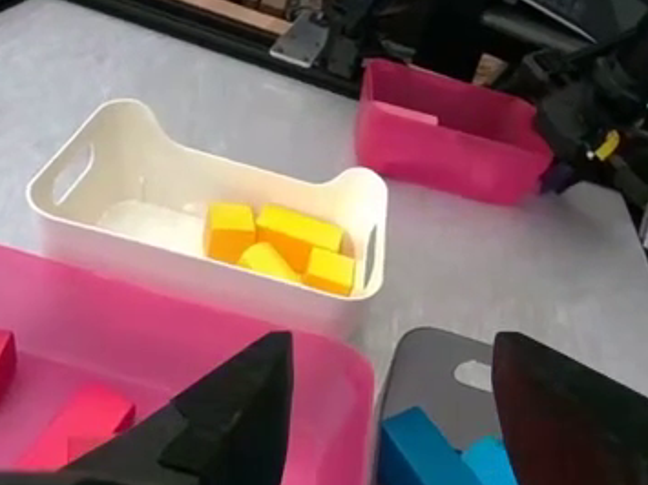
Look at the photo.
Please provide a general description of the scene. Several open containers rest on a pale grey surface, including a white one holding yellow blocks, a pink one holding red pieces and a grey one holding blue blocks. Another pink container stands farther back, near dark mechanical equipment. Two dark gripper fingers extend into the view from the bottom edge.
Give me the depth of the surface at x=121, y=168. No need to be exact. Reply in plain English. 421 millimetres or so.
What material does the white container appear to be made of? The white container appears to be made of plastic.
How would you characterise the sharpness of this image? Somewhat soft and slightly blurry.
